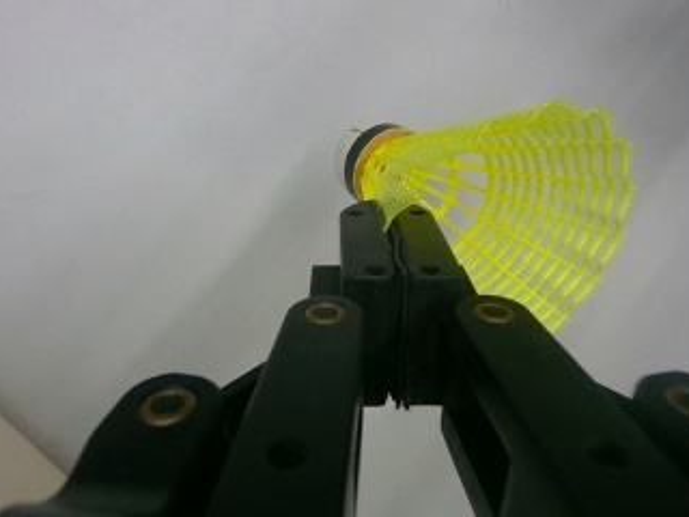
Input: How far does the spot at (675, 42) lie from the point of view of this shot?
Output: roughly 22.2 centimetres
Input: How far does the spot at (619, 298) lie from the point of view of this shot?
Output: roughly 20.2 centimetres
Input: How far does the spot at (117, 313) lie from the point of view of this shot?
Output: roughly 19.3 centimetres
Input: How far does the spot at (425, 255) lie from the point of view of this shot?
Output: roughly 9.3 centimetres
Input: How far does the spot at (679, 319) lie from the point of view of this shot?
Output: roughly 20.2 centimetres
